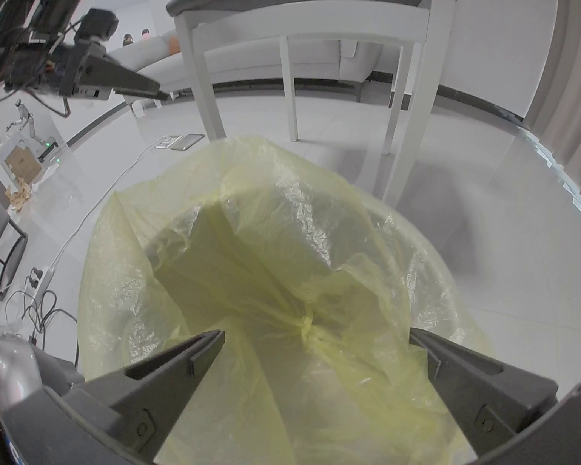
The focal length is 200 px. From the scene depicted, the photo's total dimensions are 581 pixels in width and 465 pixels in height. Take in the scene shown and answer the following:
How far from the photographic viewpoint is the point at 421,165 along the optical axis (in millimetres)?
542

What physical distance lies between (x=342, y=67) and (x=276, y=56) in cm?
39.0

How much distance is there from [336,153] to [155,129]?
120.5cm

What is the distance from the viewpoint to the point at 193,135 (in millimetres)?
849

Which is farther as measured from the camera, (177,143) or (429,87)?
(177,143)

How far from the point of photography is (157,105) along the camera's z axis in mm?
1575

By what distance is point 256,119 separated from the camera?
88.8cm

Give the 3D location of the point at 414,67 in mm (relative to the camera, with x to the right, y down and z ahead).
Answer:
(601, -848, 685)

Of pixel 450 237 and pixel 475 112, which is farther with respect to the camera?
pixel 475 112

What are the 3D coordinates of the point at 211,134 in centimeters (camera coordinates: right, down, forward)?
(-15.2, -18.4, 34.0)

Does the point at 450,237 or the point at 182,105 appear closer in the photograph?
the point at 450,237

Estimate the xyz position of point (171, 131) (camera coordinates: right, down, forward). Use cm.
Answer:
(-68.6, -56.8, 96.7)

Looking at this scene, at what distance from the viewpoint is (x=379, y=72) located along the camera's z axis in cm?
124.4

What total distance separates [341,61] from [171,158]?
92.8cm

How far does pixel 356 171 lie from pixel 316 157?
144 millimetres

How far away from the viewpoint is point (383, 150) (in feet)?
1.922

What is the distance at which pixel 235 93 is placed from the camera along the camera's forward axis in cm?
130.0

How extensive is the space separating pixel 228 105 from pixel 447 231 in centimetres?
133.7

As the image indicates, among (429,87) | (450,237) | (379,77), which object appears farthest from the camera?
(379,77)

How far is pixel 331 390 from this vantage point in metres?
0.228

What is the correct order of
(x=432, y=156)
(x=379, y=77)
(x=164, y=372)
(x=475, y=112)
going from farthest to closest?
(x=379, y=77)
(x=475, y=112)
(x=432, y=156)
(x=164, y=372)

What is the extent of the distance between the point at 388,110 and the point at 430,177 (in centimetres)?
60.8

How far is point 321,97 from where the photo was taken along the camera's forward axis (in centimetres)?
102.5
